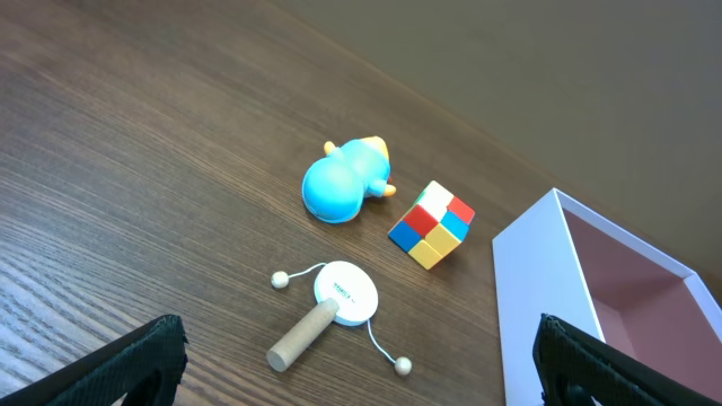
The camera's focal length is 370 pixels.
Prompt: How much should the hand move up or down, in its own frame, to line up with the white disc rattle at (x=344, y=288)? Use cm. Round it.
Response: Down: 10 cm.

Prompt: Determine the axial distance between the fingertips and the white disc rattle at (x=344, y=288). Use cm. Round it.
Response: 14 cm.

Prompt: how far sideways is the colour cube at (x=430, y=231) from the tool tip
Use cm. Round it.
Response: Right: 6 cm.

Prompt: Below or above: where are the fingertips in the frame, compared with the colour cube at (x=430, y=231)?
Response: Below.

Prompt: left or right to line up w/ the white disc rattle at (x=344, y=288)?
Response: Left.

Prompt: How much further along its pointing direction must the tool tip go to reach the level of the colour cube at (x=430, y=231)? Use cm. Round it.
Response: 20 cm.

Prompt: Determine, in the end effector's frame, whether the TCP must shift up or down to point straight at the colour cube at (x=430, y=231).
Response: Down.

